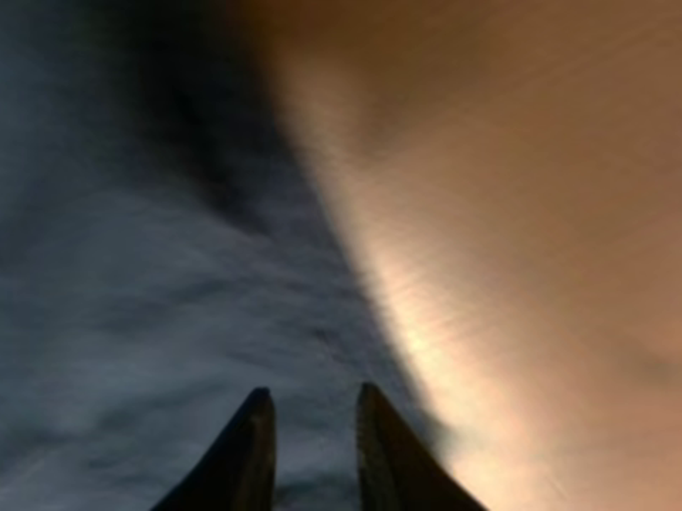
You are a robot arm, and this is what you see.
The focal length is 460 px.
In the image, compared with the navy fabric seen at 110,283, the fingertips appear lower.
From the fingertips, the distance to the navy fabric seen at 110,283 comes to 8.2 cm.
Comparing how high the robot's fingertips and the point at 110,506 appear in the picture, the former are higher.
